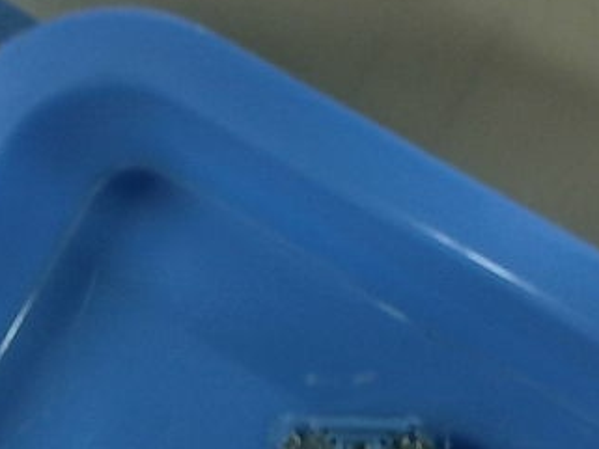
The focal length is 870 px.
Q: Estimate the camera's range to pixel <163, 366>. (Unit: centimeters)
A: Approximately 18.2 cm.
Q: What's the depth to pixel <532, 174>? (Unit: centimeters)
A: Approximately 19.4 cm.
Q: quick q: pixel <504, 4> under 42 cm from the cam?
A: Yes.
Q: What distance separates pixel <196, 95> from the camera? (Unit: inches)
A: Approximately 6.4 in.
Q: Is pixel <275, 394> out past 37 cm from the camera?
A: No.
